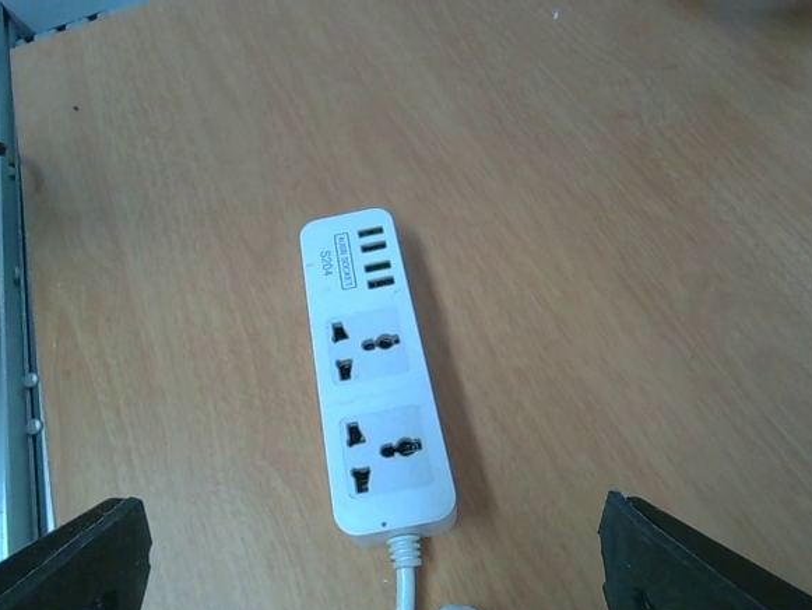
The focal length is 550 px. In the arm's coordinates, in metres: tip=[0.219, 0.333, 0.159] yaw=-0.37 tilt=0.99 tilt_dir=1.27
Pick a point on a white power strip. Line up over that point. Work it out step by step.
White power strip: at (373, 385)
Going straight down, the gripper lands at: (409, 598)
Offset right in the picture ≈ -0.013 m
Offset up in the picture ≈ 0.082 m
Picture right, in the arm's axes = (cos(yaw), sin(yaw)) = (cos(-0.37), sin(-0.37)) = (0.932, -0.362)
Picture up, in the arm's axes = (-sin(yaw), cos(yaw)) = (0.362, 0.932)
Move = offset right × picture right + offset up × picture up = -0.013 × (0.932, -0.362) + 0.082 × (0.362, 0.932) = (0.018, 0.081) m
New position = tip + move = (0.219, 0.333) + (0.018, 0.081) = (0.237, 0.414) m
Length of the move = √(0.018² + 0.081²) = 0.083 m
Lined up before moving (within 0.02 m)? 0.083 ≥ 0.02, so no
